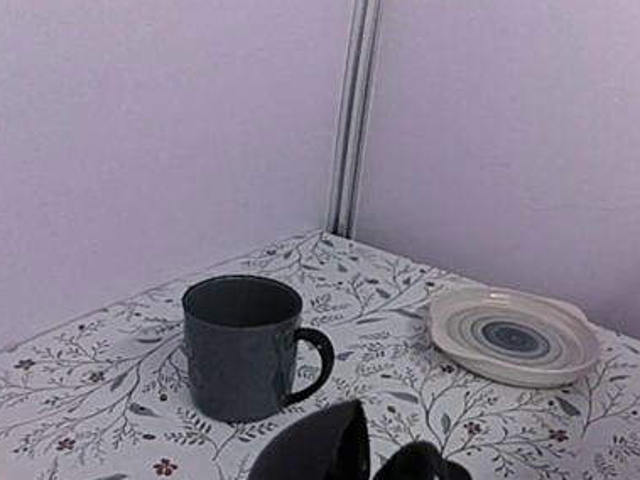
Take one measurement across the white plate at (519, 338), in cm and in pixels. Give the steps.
True span ≈ 18.0 cm
Opposite edges: (431, 324), (598, 352)
Span in pixels = sqrt((598 - 431)^2 + (352 - 324)^2) = 169 px
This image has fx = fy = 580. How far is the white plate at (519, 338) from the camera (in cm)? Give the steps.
Depth = focal length * true span / span in pixels = 580 * 18.0 / 169 = 61.8 cm
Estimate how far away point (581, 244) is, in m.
0.718
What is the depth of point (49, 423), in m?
0.376
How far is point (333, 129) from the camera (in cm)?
79.4
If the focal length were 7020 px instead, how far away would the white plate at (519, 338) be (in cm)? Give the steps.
Depth = focal length * true span / span in pixels = 7020 * 18.0 / 169 = 747.7 cm
